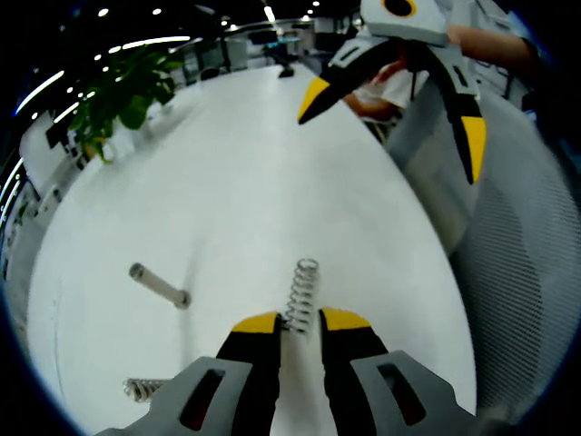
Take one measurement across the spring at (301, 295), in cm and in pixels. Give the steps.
True size ≈ 1.5 cm
Edge pixels: (291, 293), (313, 298)
Apparent size = √((313 - 291)² + (298 - 293)²) = 23 px
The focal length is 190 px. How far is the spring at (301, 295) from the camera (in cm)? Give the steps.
Depth = focal length × true size / apparent size = 190 × 1.5 / 23 = 12.4 cm
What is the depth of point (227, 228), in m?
0.17
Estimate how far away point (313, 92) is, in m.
0.15
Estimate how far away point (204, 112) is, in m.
0.44
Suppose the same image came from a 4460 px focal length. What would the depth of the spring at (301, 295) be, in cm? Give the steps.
Depth = focal length × true size / apparent size = 4460 × 1.5 / 23 = 290.9 cm
